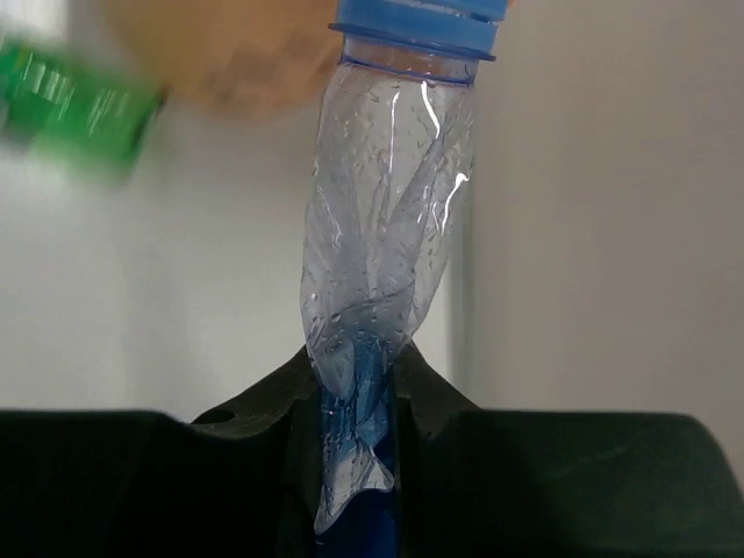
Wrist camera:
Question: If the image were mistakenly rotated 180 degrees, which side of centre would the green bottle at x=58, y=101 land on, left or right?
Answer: right

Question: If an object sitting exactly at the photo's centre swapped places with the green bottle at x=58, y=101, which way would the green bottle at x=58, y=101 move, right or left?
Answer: right

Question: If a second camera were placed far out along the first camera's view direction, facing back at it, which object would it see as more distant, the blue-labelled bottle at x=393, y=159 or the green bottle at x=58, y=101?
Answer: the blue-labelled bottle

